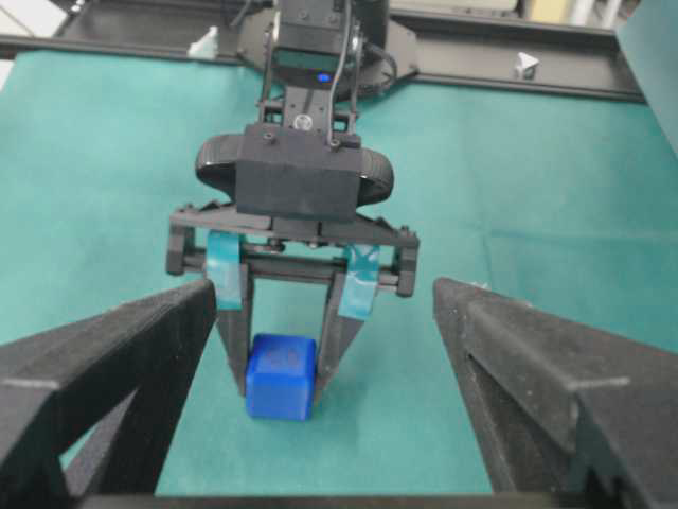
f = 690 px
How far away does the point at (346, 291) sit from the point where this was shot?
35.7 centimetres
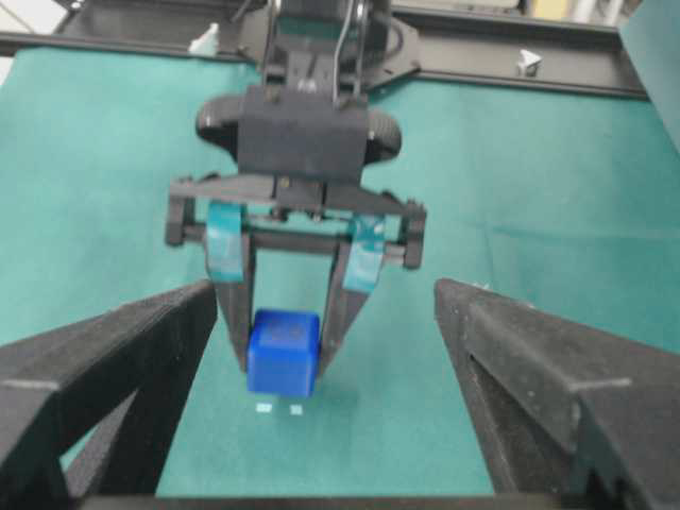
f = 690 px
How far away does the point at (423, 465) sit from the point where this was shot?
40.6 centimetres
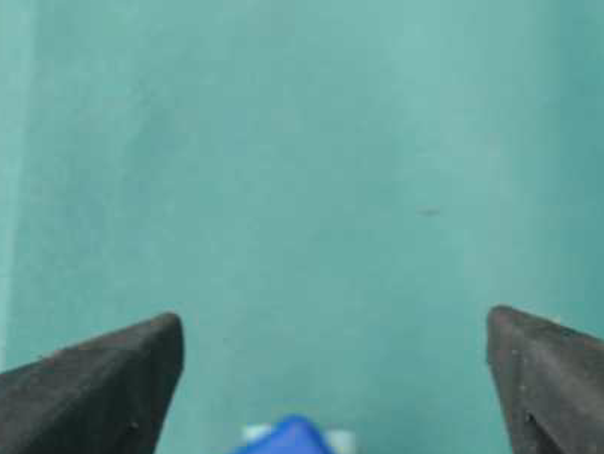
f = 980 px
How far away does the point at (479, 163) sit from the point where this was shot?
27.9 centimetres
